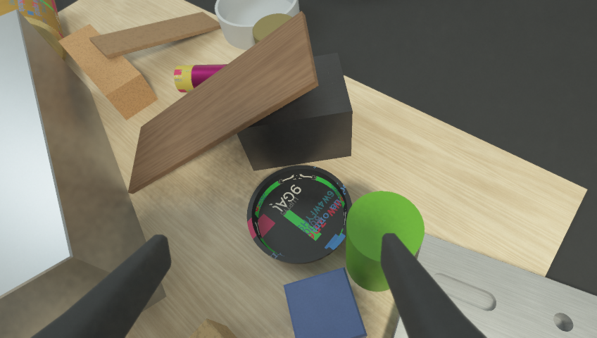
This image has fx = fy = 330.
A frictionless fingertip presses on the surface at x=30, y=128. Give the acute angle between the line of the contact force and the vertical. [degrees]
0
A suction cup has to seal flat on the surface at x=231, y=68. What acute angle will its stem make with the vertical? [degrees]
28
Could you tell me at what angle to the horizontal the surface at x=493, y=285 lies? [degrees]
0
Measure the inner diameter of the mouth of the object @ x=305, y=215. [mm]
68
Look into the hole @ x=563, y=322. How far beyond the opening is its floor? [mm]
9
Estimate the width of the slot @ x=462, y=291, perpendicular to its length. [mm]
11
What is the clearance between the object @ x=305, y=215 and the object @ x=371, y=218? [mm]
4
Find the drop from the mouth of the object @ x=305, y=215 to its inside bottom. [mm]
10
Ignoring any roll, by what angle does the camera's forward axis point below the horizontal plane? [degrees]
58
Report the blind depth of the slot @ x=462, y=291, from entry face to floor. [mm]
4
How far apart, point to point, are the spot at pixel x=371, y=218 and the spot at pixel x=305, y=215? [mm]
81
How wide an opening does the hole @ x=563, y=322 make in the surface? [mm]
9
